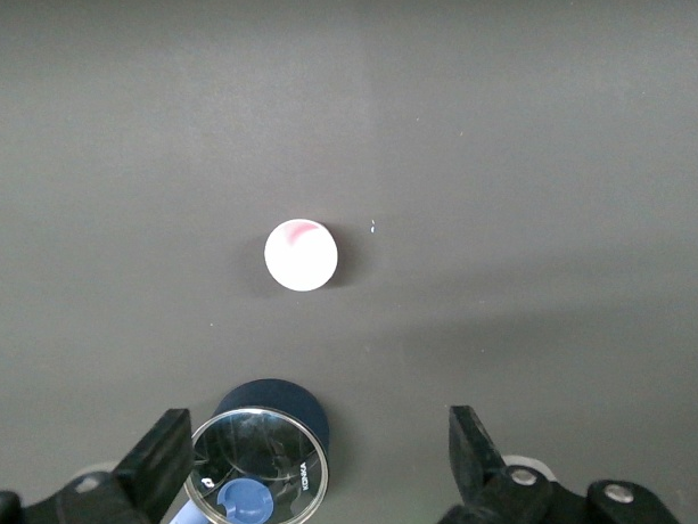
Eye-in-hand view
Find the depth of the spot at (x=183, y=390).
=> 585mm
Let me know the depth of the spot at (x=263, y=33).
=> 493mm
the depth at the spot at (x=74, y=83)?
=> 509mm
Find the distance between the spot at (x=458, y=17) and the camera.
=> 484mm
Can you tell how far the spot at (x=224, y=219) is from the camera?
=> 537mm
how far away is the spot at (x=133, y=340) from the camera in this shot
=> 572mm
